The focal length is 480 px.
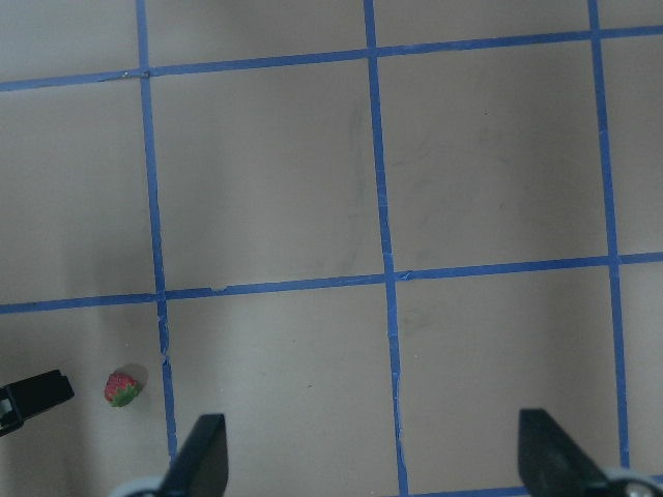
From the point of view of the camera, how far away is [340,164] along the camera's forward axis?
1.670ft

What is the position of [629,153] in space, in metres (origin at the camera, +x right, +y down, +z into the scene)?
(0.312, -0.102, 0.504)

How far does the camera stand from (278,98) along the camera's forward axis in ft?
1.669

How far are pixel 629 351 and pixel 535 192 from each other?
0.197 m

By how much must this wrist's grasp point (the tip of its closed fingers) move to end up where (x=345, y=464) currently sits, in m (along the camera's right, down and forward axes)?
(0.001, 0.171, 0.353)

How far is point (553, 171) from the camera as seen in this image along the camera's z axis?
50.6 centimetres

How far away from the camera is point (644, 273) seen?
1.660ft

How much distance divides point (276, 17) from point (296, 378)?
38.4 centimetres

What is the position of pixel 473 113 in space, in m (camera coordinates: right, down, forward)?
(0.148, -0.144, 0.506)

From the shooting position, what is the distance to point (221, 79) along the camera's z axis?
1.671 feet

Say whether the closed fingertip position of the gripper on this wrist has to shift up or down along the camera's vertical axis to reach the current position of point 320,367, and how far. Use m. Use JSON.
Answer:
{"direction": "down", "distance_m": 0.067}

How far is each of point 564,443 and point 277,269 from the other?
40.7cm

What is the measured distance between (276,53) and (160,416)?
1.334 ft

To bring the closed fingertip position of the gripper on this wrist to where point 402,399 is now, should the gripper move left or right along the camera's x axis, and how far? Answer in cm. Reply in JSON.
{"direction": "right", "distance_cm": 6.2}

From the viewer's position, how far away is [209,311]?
1.682 ft

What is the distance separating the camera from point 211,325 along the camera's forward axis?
513mm

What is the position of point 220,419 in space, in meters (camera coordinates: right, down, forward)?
(-0.033, 0.050, 0.141)

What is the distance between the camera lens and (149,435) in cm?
51.5

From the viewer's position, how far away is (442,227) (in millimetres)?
509

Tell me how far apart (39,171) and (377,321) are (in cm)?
39.5

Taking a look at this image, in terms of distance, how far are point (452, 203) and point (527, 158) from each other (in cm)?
9.2

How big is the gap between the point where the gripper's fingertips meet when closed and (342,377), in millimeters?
360
